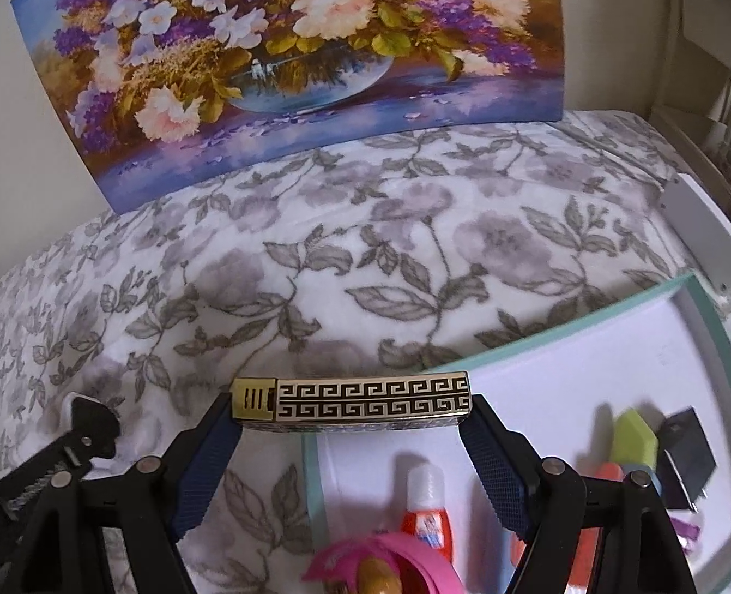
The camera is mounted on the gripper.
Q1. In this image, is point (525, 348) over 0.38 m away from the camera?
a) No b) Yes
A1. a

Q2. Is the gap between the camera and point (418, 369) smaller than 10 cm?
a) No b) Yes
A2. a

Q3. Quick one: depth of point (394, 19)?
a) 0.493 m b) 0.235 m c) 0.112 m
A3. b

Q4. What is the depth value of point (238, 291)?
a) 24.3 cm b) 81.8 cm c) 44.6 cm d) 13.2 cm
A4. a

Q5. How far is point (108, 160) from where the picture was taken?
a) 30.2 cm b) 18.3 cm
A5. a

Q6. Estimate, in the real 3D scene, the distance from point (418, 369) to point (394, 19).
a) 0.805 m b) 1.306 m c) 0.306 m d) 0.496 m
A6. c

